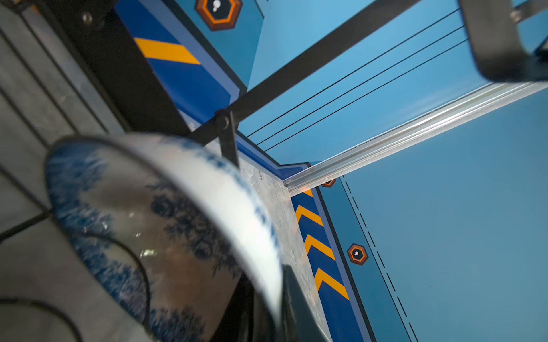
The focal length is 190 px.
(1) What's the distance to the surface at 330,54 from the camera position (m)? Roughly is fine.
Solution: 0.10
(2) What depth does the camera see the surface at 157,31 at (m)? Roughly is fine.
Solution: 0.20
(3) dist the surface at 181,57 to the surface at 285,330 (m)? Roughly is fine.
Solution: 0.26
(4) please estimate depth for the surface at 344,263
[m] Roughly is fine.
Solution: 0.48
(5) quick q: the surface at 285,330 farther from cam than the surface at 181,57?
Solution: no
